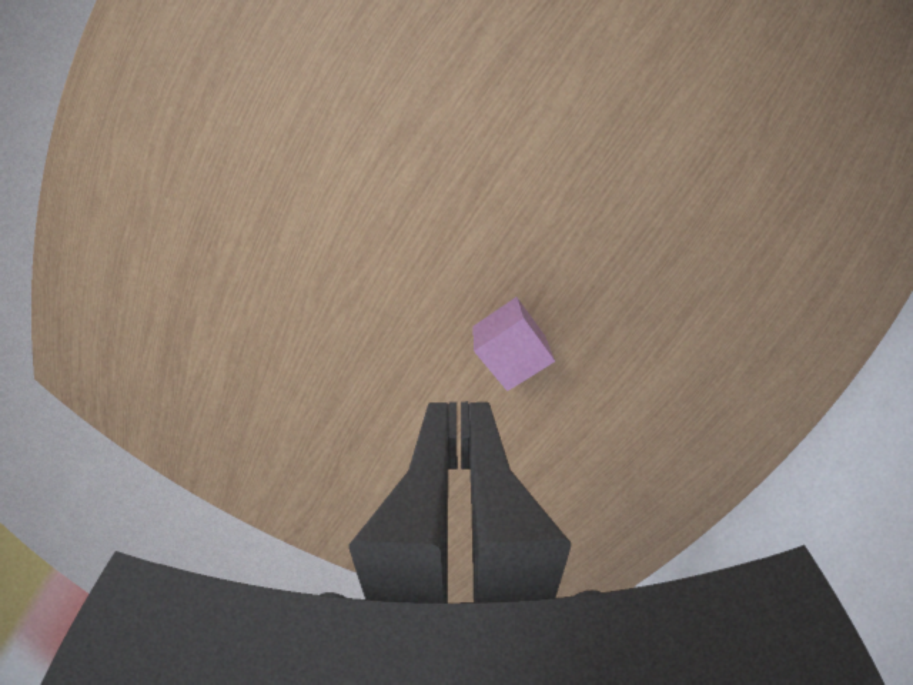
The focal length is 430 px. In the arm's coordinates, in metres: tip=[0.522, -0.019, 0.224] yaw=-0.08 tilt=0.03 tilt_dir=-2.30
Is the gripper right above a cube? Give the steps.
Cube: pixel (511, 344)
Going straight down, the gripper lands at: (462, 260)
Offset right in the picture ≈ 0.027 m
Offset up in the picture ≈ -0.038 m
Picture right, in the arm's axes = (cos(yaw), sin(yaw)) = (cos(-0.08), sin(-0.08)) = (0.997, -0.080)
Picture up, in the arm's axes = (-sin(yaw), cos(yaw)) = (0.080, 0.997)
Move = offset right × picture right + offset up × picture up = 0.027 × (0.997, -0.080) + (-0.038) × (0.080, 0.997) = (0.024, -0.040) m
New position = tip + move = (0.522, -0.019) + (0.024, -0.040) = (0.546, -0.059) m
Length of the move = √(0.024² + (-0.040)²) = 0.047 m
Lined up (within 0.02 m)? 0.047 ≥ 0.02, so no
